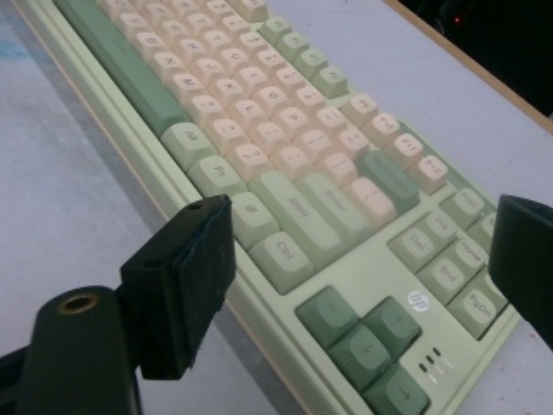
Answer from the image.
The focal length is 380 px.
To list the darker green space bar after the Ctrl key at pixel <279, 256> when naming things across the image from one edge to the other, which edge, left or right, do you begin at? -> right
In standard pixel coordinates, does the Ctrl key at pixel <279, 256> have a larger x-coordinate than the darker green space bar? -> yes
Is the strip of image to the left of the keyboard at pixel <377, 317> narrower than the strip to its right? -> no
